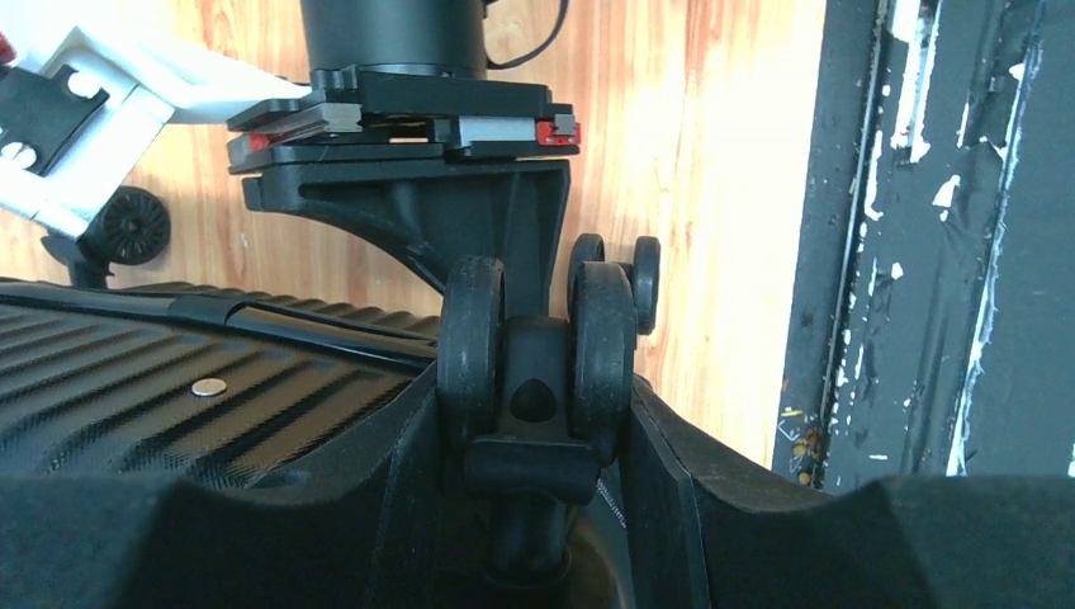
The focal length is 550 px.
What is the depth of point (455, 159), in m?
0.170
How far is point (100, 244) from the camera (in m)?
0.346
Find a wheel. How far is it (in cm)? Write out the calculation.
Pixel: (472, 314)
Edge pixels: (437, 352), (499, 356)
Apparent size = √((499 − 437)² + (356 − 352)²) = 62 px
Physical size ≈ 1.3 cm
Depth = focal length × physical size ÷ apparent size = 550 × 1.3 ÷ 62 = 11.5 cm
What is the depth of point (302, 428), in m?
0.156
